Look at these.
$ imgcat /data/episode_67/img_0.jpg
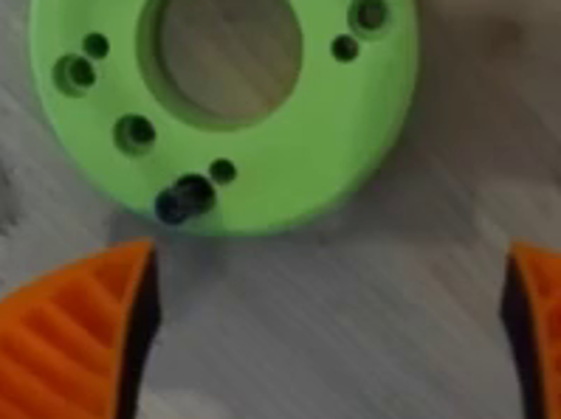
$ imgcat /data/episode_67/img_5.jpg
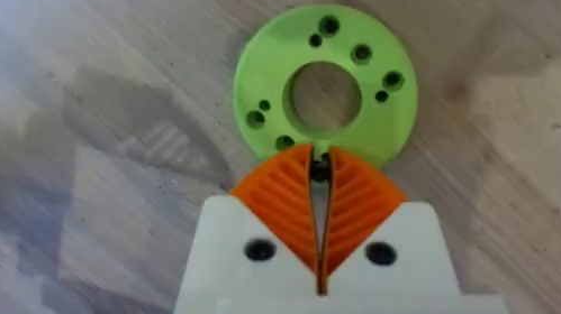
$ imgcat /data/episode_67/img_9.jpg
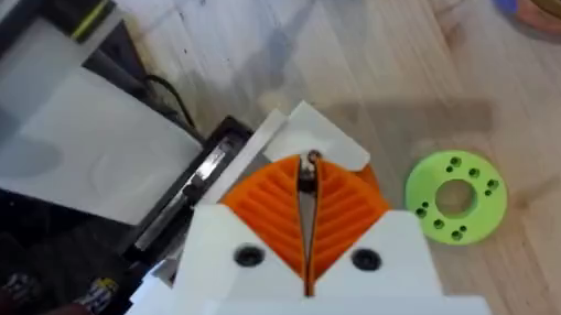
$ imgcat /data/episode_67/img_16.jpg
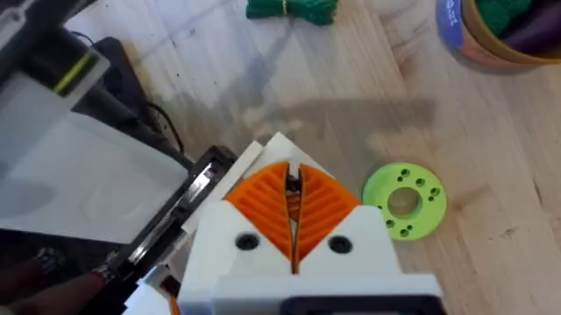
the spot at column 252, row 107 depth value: 38 centimeters.
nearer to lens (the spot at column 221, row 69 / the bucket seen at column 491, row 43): The bucket seen at column 491, row 43.
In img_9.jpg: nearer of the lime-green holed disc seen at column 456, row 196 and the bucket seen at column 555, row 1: The bucket.
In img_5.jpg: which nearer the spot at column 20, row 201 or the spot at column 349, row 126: The spot at column 349, row 126.
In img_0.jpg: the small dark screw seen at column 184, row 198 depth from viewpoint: 24 centimeters.
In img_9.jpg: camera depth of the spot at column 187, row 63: 42 centimeters.
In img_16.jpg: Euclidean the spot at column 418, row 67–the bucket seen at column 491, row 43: 8 centimeters.
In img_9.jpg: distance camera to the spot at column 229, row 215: 13 centimeters.
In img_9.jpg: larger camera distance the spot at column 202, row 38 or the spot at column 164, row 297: The spot at column 202, row 38.
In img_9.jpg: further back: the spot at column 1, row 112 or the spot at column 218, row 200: The spot at column 218, row 200.
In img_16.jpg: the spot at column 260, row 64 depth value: 37 centimeters.
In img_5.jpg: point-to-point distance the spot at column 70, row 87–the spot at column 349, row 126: 16 centimeters.
